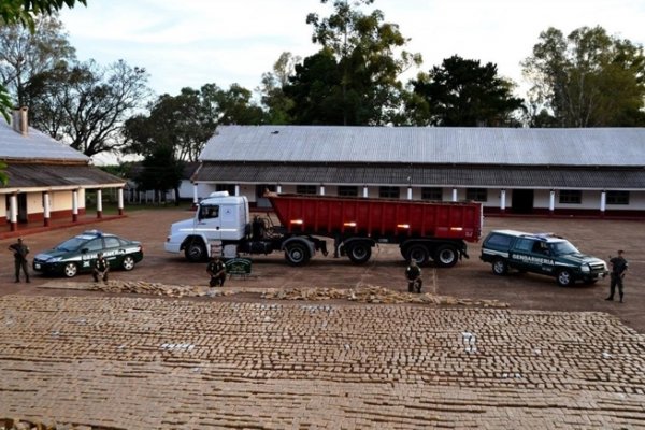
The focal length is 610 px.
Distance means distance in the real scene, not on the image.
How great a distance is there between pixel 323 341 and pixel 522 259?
10.1 metres

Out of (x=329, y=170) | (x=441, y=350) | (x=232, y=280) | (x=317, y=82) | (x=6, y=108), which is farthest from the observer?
(x=317, y=82)

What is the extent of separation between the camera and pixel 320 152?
163ft

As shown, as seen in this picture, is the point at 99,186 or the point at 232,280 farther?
the point at 99,186

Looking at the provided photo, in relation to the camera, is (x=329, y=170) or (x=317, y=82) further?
(x=317, y=82)

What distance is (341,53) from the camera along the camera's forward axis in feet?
213

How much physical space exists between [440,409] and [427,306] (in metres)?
6.73

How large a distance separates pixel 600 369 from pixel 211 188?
41.5m

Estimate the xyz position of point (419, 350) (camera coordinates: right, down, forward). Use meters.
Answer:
(1.93, 2.69, 12.17)

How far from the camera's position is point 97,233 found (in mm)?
21641

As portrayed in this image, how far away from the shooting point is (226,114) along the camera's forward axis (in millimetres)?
76000

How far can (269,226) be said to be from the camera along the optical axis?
24.2 metres

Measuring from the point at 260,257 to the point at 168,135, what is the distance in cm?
4674

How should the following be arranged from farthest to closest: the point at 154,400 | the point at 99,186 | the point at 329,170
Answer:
1. the point at 329,170
2. the point at 99,186
3. the point at 154,400

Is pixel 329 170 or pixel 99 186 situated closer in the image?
pixel 99 186

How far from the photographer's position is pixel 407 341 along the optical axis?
42.1 ft

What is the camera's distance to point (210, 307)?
621 inches

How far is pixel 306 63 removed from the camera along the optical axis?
66.6 metres

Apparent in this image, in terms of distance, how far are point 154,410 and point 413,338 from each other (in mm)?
5833

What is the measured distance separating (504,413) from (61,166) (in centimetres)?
3839

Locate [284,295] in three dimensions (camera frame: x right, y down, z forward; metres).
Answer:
(-1.07, 2.24, 17.17)

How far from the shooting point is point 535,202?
4553 centimetres

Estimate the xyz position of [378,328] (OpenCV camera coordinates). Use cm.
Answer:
(127, 256, 1386)
